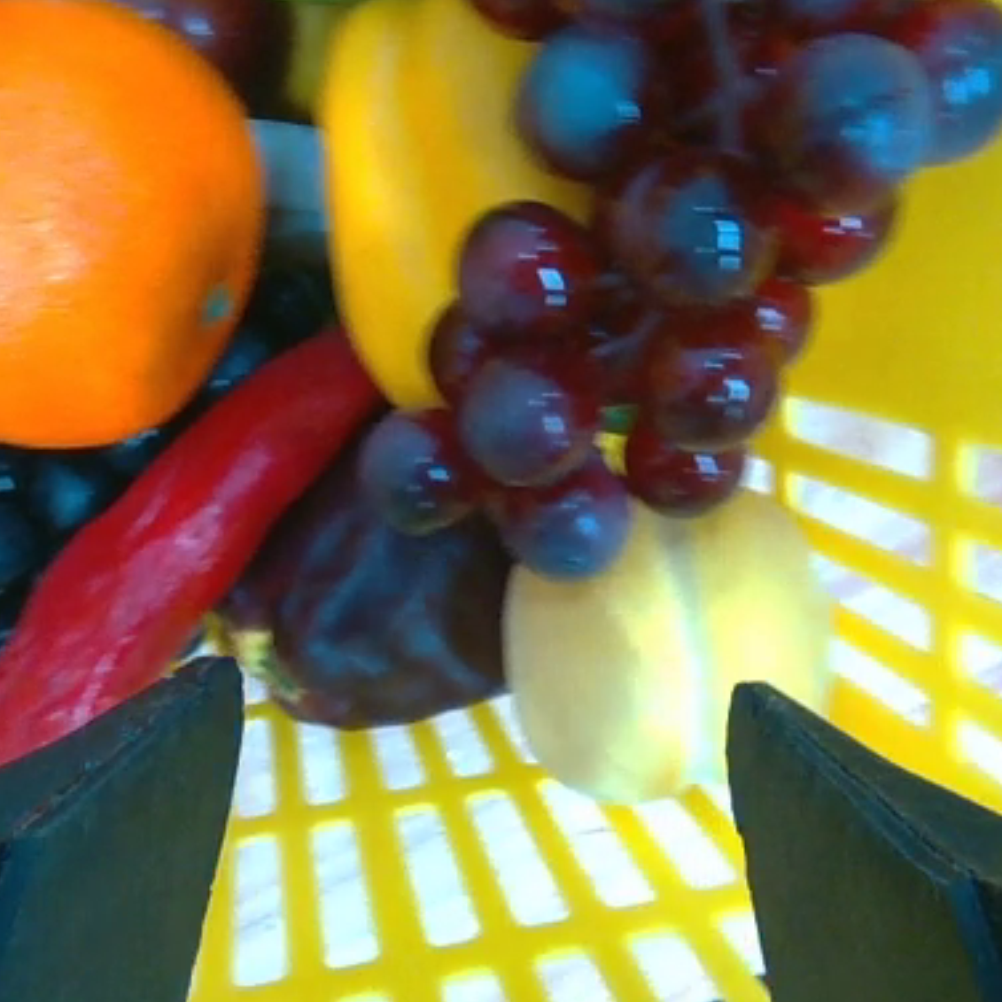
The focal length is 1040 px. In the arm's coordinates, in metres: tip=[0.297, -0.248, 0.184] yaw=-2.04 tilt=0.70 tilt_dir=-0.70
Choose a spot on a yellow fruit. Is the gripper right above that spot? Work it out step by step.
Yellow fruit: at (631, 657)
Spot straight below the gripper: (429, 595)
Gap right in the picture ≈ 0.025 m
Gap up in the picture ≈ 0.001 m
Picture right, in the arm's axes = (cos(yaw), sin(yaw)) = (cos(-2.04), sin(-2.04)) = (-0.452, -0.892)
Picture up, in the arm's axes = (-sin(yaw), cos(yaw)) = (0.892, -0.452)
Move = gap right * picture right + gap up * picture up = 0.025 * (-0.452, -0.892) + 0.001 * (0.892, -0.452) = (-0.010, -0.023) m
Target = tip + move = (0.297, -0.248) + (-0.010, -0.023) = (0.287, -0.271) m
Distance to move = sqrt((-0.010)^2 + (-0.023)^2) = 0.025 m
Lined up (within 0.02 m)? 0.025 >= 0.02, so no
